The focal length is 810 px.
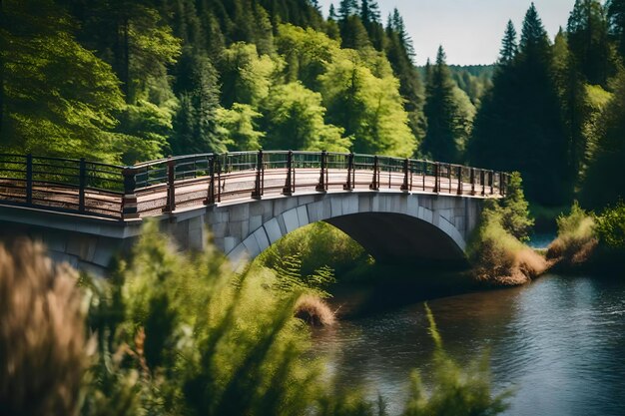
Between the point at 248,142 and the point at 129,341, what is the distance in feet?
181

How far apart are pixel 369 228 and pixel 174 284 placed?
30.0m

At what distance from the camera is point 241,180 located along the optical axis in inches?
1016

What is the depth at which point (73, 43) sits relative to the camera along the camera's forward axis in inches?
1241

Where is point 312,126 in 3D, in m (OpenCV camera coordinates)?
(-0.04, -6.16, 61.12)

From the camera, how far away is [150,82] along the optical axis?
51812mm

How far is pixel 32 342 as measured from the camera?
501cm

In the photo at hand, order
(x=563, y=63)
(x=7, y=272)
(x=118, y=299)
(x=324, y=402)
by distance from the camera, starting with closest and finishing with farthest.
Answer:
(x=7, y=272)
(x=118, y=299)
(x=324, y=402)
(x=563, y=63)

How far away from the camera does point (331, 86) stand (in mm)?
69250

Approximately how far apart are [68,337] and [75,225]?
467 inches

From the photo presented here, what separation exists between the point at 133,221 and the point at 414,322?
47.0 feet

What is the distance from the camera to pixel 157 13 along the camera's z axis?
1844 inches

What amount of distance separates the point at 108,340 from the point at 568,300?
26724mm

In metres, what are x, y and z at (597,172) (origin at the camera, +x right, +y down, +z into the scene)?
(14.55, -1.83, 41.50)

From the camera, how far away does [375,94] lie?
68.1 m

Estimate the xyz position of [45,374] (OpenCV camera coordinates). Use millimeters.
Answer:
(-1670, 1042, 5082)

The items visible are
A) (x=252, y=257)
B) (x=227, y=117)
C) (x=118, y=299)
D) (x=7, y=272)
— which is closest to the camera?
(x=7, y=272)

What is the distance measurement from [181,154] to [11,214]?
3720cm

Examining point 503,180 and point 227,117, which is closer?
point 503,180

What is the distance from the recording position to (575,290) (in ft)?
106

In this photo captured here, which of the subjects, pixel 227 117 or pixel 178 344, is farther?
pixel 227 117

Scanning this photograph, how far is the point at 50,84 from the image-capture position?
3048cm

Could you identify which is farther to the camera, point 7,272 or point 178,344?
point 178,344
